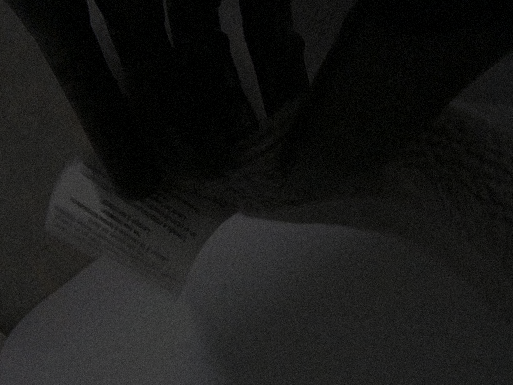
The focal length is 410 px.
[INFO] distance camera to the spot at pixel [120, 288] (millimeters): 465
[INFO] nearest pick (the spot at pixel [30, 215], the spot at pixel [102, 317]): spot at pixel [102, 317]
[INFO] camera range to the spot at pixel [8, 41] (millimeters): 472
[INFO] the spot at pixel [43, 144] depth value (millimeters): 513
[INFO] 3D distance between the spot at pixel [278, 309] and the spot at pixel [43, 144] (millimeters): 386
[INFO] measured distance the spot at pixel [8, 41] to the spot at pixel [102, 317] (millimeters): 342
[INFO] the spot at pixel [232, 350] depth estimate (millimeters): 298
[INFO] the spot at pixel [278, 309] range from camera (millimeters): 310
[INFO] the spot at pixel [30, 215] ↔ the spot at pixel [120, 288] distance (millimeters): 177
